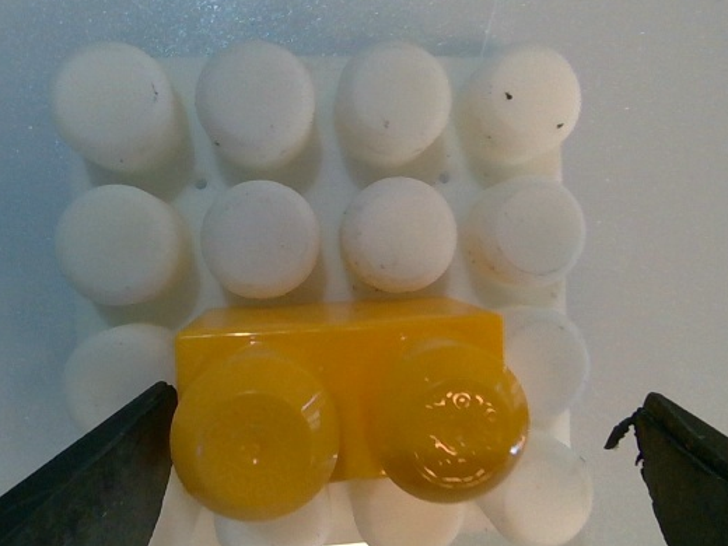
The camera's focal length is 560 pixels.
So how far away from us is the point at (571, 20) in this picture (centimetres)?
15.7

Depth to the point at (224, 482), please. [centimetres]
8.2

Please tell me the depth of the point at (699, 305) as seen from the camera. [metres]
0.159

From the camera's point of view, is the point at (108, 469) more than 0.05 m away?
yes

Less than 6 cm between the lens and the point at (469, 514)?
no

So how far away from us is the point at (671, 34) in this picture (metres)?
0.160

